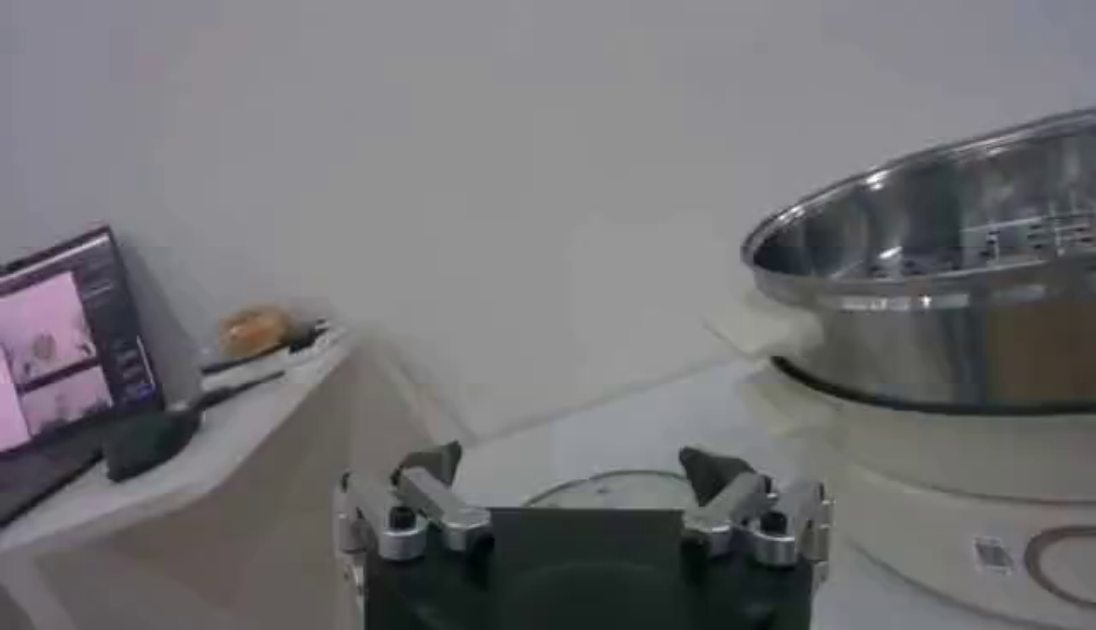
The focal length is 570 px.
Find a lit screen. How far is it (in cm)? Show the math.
Pixel: (60, 353)
Endpoints: (31, 257), (79, 420)
Size in the image = √((79 − 31)² + (420 − 257)²) = 170 px
True size ≈ 22.6 cm
Distance = focal length × true size ÷ size in the image = 570 × 22.6 ÷ 170 = 75.8 cm
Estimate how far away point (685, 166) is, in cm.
67.4
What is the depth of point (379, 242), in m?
0.729
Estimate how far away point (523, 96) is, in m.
0.667
